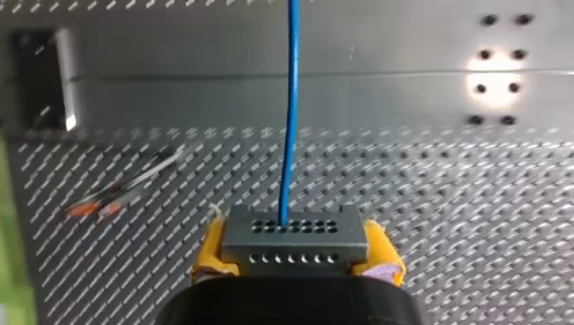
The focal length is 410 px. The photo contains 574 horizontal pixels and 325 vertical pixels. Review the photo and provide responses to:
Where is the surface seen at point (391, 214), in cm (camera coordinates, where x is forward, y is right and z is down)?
(43.3, 11.0, 4.3)

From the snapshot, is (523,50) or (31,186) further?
(31,186)

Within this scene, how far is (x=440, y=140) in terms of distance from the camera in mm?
408

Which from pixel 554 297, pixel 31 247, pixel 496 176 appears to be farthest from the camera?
pixel 31 247

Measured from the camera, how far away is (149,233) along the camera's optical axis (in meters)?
0.46

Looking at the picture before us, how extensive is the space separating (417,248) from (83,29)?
1.359ft

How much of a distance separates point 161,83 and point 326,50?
170 millimetres

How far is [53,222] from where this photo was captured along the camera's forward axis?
0.47m

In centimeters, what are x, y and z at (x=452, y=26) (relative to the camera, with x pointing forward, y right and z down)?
(37.9, 15.2, -13.7)

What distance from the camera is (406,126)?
1.337 feet

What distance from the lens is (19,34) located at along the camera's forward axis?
16.30 inches

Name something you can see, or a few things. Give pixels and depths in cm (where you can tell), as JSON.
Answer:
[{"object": "blue cable", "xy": [291, 100]}, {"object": "table", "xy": [440, 203], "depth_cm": 42.6}, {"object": "grey connector", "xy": [295, 233]}]

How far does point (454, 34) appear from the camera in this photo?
1.249 feet

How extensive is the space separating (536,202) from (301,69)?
0.27 metres

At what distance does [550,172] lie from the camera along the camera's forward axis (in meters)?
0.41

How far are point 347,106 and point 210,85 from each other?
0.14 meters

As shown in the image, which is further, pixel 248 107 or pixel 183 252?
pixel 183 252

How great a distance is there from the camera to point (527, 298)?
1.469ft
